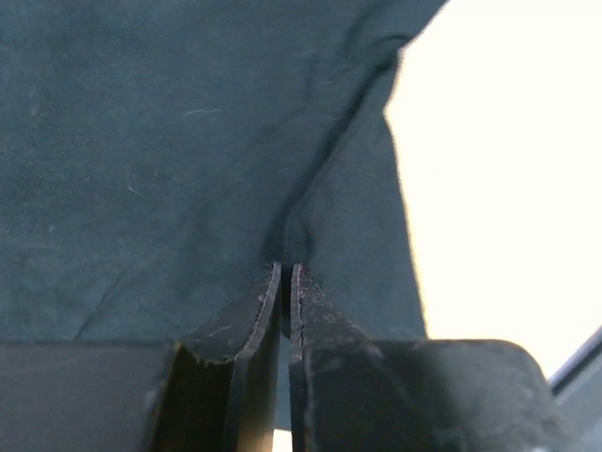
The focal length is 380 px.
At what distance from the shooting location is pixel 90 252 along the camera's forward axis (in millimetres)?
162

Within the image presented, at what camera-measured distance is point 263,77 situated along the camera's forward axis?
0.139m

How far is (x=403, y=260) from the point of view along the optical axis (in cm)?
17.4

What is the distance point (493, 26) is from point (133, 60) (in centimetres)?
13.0

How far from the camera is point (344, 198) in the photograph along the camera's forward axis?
159 millimetres

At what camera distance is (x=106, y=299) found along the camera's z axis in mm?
170

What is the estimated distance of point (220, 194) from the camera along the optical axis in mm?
157

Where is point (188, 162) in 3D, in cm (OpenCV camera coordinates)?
(-4.4, -2.5, 15.0)

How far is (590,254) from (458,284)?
66 mm

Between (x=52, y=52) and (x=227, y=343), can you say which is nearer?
(x=227, y=343)

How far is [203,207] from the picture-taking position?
0.522ft

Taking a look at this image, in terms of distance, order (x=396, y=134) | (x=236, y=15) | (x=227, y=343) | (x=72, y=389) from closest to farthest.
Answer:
1. (x=72, y=389)
2. (x=227, y=343)
3. (x=236, y=15)
4. (x=396, y=134)

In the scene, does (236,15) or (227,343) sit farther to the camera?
(236,15)

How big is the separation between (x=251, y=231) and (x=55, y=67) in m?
0.093

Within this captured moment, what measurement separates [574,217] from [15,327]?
259 mm

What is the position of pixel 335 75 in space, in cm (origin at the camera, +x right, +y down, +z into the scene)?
(1.3, -5.5, 14.0)

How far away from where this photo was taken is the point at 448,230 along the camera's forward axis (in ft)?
0.559
